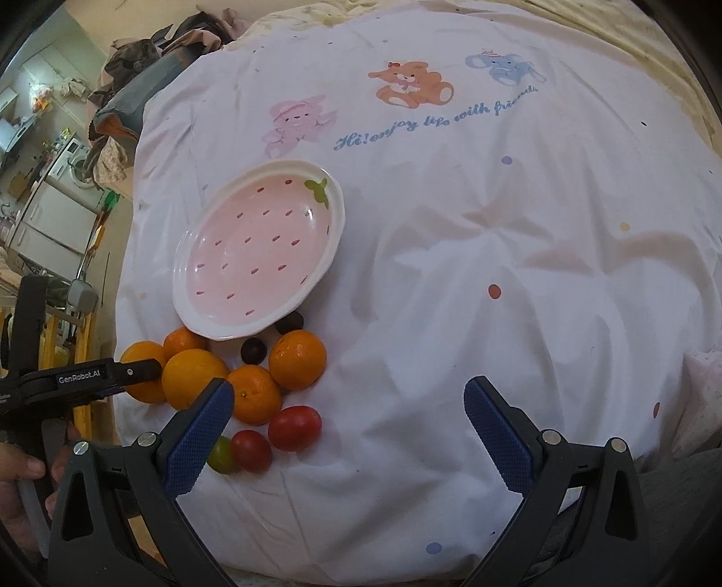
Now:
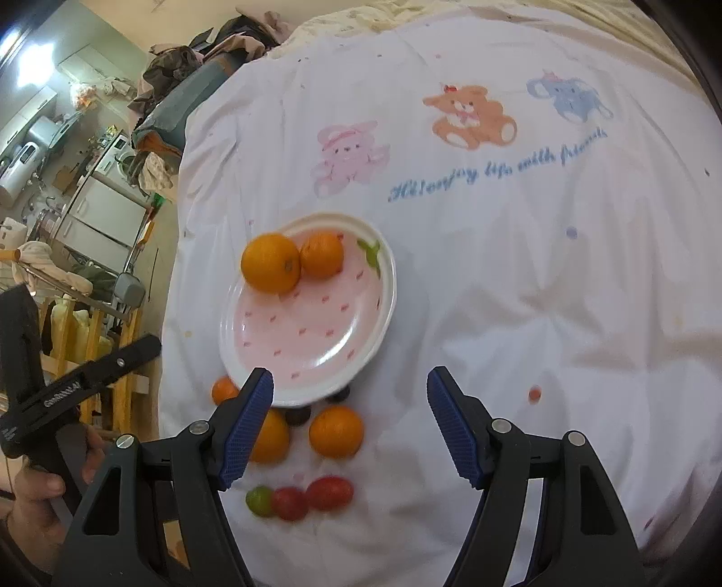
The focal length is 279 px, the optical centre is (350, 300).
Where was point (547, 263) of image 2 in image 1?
[486, 186]
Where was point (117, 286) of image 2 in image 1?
[70, 294]
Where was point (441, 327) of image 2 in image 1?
[391, 242]
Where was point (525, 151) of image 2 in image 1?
[461, 107]
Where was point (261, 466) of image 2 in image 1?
hidden
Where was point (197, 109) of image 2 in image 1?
[155, 96]
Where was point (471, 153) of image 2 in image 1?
[411, 110]
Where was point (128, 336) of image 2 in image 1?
[83, 344]
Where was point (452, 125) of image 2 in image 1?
[394, 91]
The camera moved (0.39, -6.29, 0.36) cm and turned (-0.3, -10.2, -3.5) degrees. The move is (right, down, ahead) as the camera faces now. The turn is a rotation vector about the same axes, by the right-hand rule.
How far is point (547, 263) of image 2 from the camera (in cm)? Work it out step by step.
Same point in image 1: (486, 186)
Lens distortion: too large to triangulate
Depth ≈ 17.9 cm
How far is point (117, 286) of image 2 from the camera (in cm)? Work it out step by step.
Same point in image 1: (70, 294)
Lens distortion: too large to triangulate
Depth ≈ 145.8 cm
